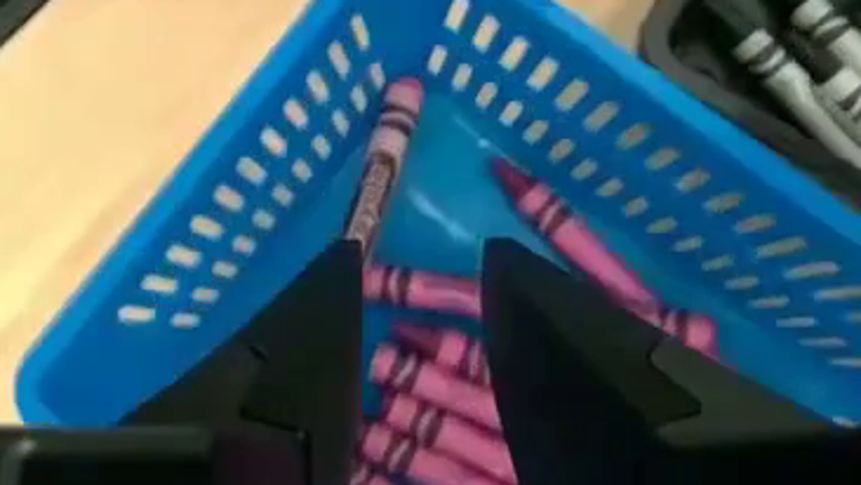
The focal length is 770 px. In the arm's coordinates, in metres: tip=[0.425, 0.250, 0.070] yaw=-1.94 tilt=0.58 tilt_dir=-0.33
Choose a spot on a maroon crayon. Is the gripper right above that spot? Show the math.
Maroon crayon: at (401, 286)
Going straight down, the gripper lands at: (411, 276)
Gap right in the picture ~ -0.003 m
Gap up in the picture ~ -0.002 m
Picture right, in the arm's axes = (cos(yaw), sin(yaw)) = (cos(-1.94), sin(-1.94)) = (-0.361, -0.933)
Picture up, in the arm's axes = (-sin(yaw), cos(yaw)) = (0.933, -0.361)
Move = gap right * picture right + gap up * picture up = -0.003 * (-0.361, -0.933) + (-0.002) * (0.933, -0.361) = (-0.001, 0.004) m
Goal = tip + move = (0.425, 0.250) + (-0.001, 0.004) = (0.424, 0.254) m
Length of the move = sqrt((-0.001)**2 + 0.004**2) = 0.004 m
Lined up (within 0.02 m)? 0.004 < 0.02, so yes
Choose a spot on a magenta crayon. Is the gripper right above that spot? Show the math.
Magenta crayon: at (448, 434)
Going straight down, the gripper lands at: (411, 276)
Gap right in the picture ~ 0.007 m
Gap up in the picture ~ -0.035 m
Picture right, in the arm's axes = (cos(yaw), sin(yaw)) = (cos(-1.94), sin(-1.94)) = (-0.361, -0.933)
Picture up, in the arm's axes = (-sin(yaw), cos(yaw)) = (0.933, -0.361)
Move = gap right * picture right + gap up * picture up = 0.007 * (-0.361, -0.933) + (-0.035) * (0.933, -0.361) = (-0.035, 0.006) m
Goal = tip + move = (0.425, 0.250) + (-0.035, 0.006) = (0.390, 0.256) m
Length of the move = sqrt((-0.035)**2 + 0.006**2) = 0.036 m
Lined up (within 0.02 m)? 0.036 >= 0.02, so no
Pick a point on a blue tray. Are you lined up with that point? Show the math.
Blue tray: at (850, 328)
Going straight down, the gripper lands at: (411, 276)
Gap right in the picture ~ 0.087 m
Gap up in the picture ~ -0.011 m
Picture right, in the arm's axes = (cos(yaw), sin(yaw)) = (cos(-1.94), sin(-1.94)) = (-0.361, -0.933)
Picture up, in the arm's axes = (-sin(yaw), cos(yaw)) = (0.933, -0.361)
Move = gap right * picture right + gap up * picture up = 0.087 * (-0.361, -0.933) + (-0.011) * (0.933, -0.361) = (-0.042, -0.077) m
Goal = tip + move = (0.425, 0.250) + (-0.042, -0.077) = (0.383, 0.173) m
Length of the move = sqrt((-0.042)**2 + (-0.077)**2) = 0.088 m
Lined up (within 0.02 m)? 0.088 >= 0.02, so no
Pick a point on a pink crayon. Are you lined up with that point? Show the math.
Pink crayon: at (386, 446)
Going straight down, the gripper lands at: (411, 276)
Gap right in the picture ~ -0.007 m
Gap up in the picture ~ -0.038 m
Picture right, in the arm's axes = (cos(yaw), sin(yaw)) = (cos(-1.94), sin(-1.94)) = (-0.361, -0.933)
Picture up, in the arm's axes = (-sin(yaw), cos(yaw)) = (0.933, -0.361)
Move = gap right * picture right + gap up * picture up = -0.007 * (-0.361, -0.933) + (-0.038) * (0.933, -0.361) = (-0.033, 0.020) m
Goal = tip + move = (0.425, 0.250) + (-0.033, 0.020) = (0.392, 0.270) m
Length of the move = sqrt((-0.033)**2 + 0.020**2) = 0.039 m
Lined up (within 0.02 m)? 0.039 >= 0.02, so no
